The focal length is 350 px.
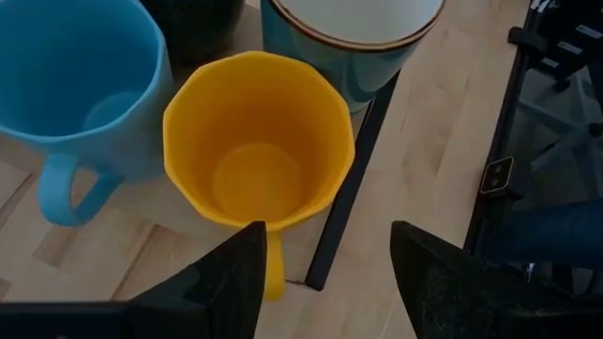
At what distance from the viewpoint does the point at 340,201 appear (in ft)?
0.841

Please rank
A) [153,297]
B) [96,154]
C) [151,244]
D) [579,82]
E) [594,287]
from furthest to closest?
[579,82] > [594,287] > [151,244] > [96,154] > [153,297]

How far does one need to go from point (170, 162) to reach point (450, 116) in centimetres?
41.9

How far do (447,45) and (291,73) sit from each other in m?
0.415

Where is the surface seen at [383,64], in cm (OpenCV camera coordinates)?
(4.1, -5.2, 17.2)

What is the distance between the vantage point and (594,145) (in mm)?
1397

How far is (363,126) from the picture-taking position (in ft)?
0.920

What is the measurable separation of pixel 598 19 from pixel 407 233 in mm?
783

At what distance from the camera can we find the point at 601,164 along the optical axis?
138.2 cm

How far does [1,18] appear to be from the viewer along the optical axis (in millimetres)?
159

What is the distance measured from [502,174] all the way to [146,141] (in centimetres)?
39.3

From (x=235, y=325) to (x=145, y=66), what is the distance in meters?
0.189

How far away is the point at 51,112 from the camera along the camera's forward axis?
196mm

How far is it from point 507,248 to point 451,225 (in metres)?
0.647

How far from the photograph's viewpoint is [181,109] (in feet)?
0.532

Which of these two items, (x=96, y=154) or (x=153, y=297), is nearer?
(x=153, y=297)

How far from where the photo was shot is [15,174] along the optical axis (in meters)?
0.369

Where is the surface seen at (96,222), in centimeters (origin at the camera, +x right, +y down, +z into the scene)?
(-22.0, 5.8, 36.9)

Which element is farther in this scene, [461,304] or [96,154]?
[96,154]

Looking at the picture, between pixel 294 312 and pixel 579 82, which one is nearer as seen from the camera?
pixel 294 312

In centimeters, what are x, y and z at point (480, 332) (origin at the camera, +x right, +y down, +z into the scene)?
(3.3, 3.0, 6.3)

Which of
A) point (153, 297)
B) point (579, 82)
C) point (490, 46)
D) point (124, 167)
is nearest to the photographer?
point (153, 297)

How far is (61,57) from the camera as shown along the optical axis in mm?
190
